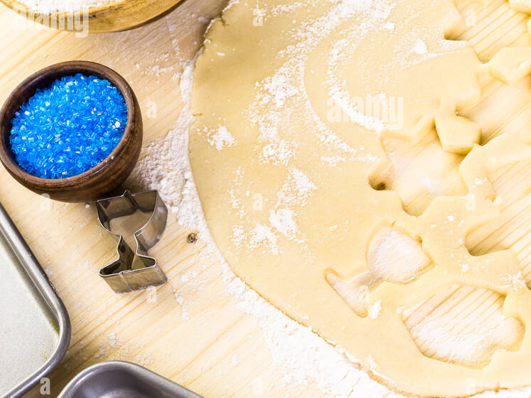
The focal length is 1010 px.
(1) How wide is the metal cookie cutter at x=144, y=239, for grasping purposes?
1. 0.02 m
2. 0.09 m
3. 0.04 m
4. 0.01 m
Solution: 3. 0.04 m
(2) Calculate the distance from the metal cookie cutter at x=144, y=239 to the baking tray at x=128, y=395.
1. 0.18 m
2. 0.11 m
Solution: 2. 0.11 m
